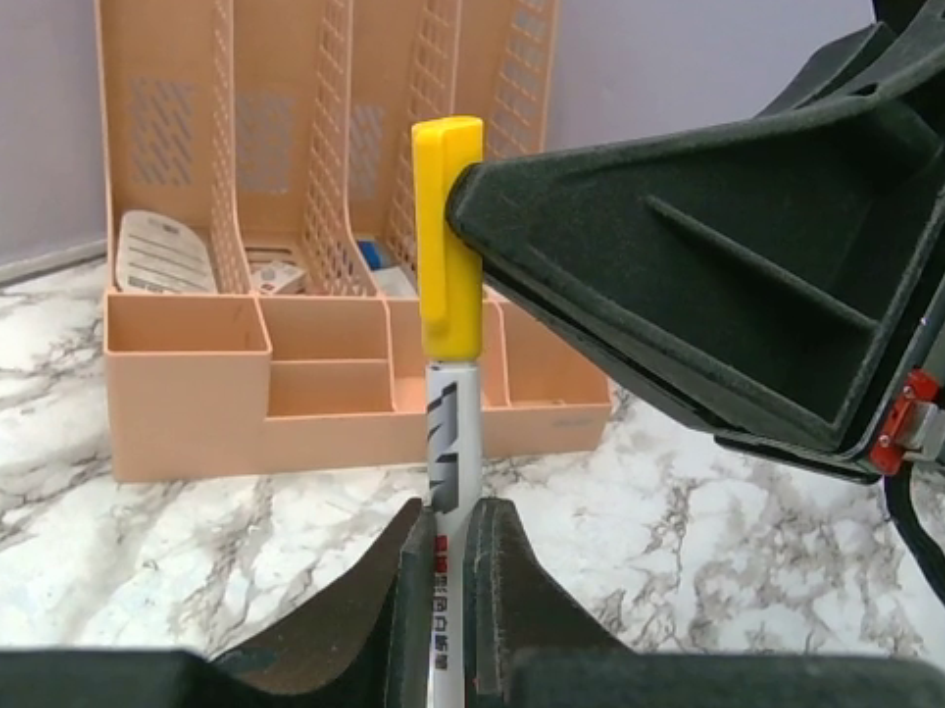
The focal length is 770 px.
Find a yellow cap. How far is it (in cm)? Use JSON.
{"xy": [451, 142], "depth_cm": 12.8}
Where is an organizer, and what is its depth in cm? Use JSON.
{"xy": [273, 69], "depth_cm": 62.2}
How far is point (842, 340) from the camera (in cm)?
14.3
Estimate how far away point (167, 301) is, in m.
0.443
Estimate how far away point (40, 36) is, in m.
0.547
